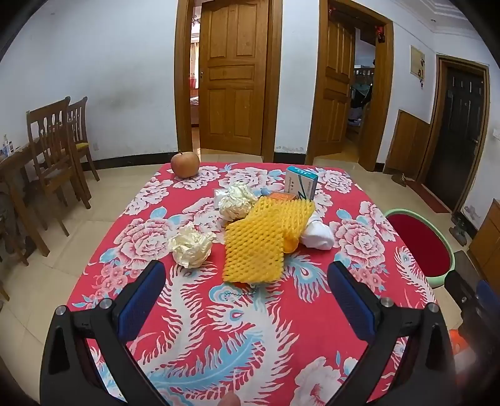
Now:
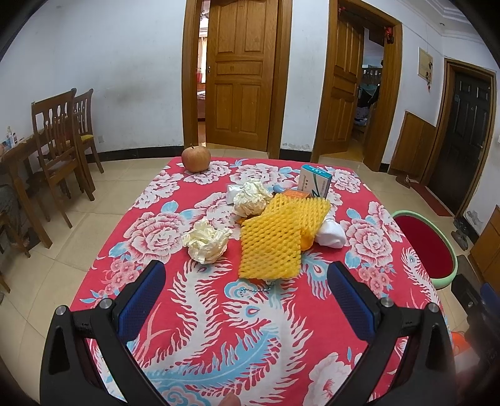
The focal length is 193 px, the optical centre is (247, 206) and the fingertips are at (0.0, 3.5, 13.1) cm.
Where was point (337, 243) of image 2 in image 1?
[325, 245]
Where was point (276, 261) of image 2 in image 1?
[258, 264]
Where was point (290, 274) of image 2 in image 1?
[272, 277]
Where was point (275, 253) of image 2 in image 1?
[257, 257]
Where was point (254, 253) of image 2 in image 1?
[237, 257]
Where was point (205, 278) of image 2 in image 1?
[190, 282]
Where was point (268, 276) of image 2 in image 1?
[251, 279]
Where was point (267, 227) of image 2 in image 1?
[250, 231]
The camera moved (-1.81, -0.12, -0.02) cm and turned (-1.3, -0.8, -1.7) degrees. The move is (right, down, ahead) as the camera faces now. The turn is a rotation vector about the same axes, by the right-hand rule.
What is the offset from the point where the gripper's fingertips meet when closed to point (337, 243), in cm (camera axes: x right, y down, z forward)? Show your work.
In image 1: (325, 245)
Lens distortion: too large to triangulate
Depth: about 25.1 cm
Right of the camera: about 12.9 cm
Down from the camera: about 5.3 cm
From the fingertips = (right, down, depth) - fingertips = (12.9, 5.3, 25.1) - (0.0, 3.5, 13.1) = (12.9, 1.8, 12.0) cm
If I closed now, would that point be between the fingertips? no
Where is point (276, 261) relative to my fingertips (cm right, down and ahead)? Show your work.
In image 1: (258, 264)
Lens distortion: small
Corrected for the turn = (258, 264) rotated by (1.3, 0.8, 1.7) degrees = (259, 260)
Disparity in x = 259 - 276 = -17 px
Pixels from centre = 259 - 247 = 12 px
Depth = (focal length * move right - pixels from centre * move ahead) / disparity = (193 * (-1.81) - 12 * (-0.02)) / (-17) = (-349.33 - (-0.24)) / (-17) = -349.09 / (-17) = 20.5 cm
Right of the camera: about 3.2 cm
Down from the camera: about 6.1 cm
From the fingertips = (right, down, depth) - fingertips = (3.2, 6.1, 20.5) - (0.0, 3.5, 13.1) = (3.2, 2.6, 7.4) cm
If I closed now, would that point be between the fingertips? no
